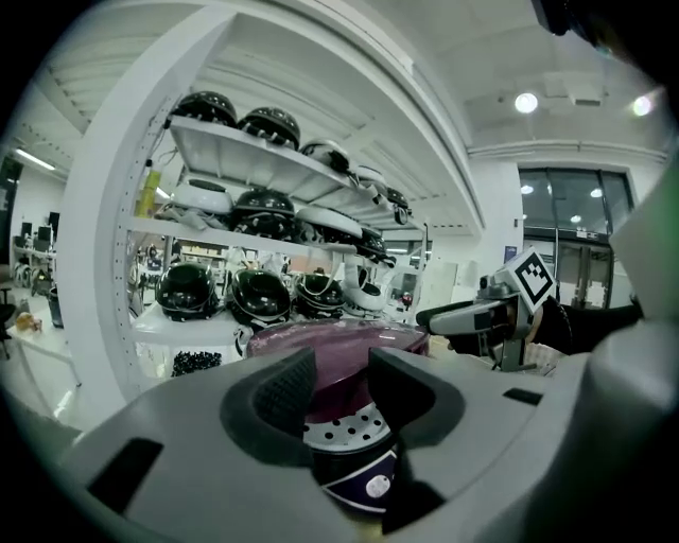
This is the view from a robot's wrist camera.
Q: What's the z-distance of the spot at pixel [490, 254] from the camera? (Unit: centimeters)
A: Approximately 320.4 centimeters.
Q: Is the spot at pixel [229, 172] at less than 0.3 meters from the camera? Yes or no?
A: no
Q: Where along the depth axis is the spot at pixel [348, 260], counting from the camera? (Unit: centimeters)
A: Around 86.7 centimeters.
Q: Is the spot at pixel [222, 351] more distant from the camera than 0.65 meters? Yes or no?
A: yes
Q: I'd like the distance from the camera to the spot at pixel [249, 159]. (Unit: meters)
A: Around 0.660 meters.
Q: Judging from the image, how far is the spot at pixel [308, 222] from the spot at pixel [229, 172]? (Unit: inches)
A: They're about 25.9 inches apart.
